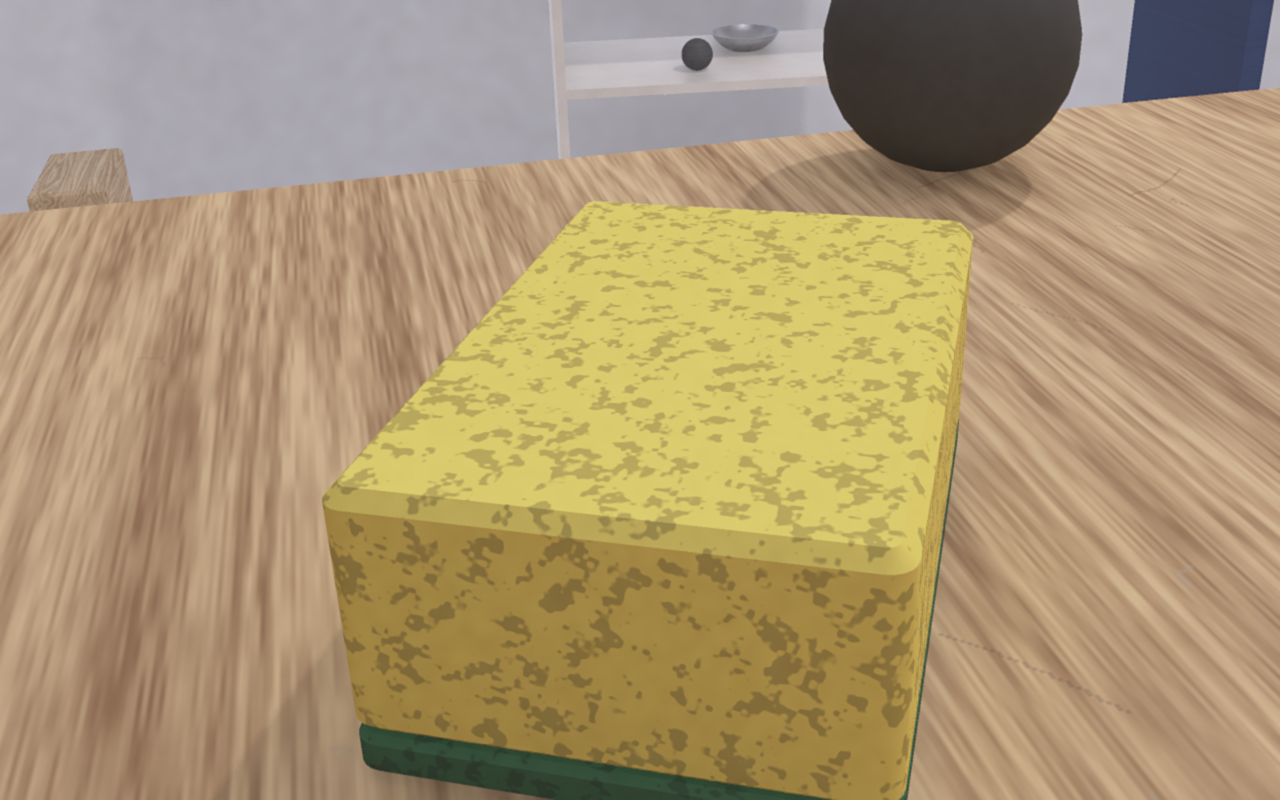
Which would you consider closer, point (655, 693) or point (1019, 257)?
point (655, 693)

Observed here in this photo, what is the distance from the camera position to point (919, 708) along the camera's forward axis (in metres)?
0.178

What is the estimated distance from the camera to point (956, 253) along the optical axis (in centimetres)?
21.6

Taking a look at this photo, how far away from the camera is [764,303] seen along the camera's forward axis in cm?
20.1

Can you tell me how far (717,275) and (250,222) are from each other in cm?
19.2

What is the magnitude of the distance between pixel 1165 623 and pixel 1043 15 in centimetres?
19.3

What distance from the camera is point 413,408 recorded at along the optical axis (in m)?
0.175

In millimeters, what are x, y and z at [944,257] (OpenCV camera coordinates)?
(47, -22, 214)

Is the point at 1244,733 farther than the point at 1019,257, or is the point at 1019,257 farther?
the point at 1019,257

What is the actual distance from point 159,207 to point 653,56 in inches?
67.98

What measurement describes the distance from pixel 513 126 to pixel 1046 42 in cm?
231.0

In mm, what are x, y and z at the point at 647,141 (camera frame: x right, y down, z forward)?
(14, -484, 2624)

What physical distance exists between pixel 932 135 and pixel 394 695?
9.29 inches

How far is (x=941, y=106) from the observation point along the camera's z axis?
1.137 feet

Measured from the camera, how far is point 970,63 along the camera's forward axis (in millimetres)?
340

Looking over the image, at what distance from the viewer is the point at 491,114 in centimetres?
257.7

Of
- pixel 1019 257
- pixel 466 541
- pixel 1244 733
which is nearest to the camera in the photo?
pixel 466 541

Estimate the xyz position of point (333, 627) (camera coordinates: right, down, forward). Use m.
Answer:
(-0.044, 0.033, 0.203)

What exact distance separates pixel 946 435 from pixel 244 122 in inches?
99.63

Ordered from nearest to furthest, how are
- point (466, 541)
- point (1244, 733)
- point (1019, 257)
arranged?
point (466, 541) → point (1244, 733) → point (1019, 257)

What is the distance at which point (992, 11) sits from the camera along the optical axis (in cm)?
33.7

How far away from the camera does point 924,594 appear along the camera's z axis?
0.531 feet
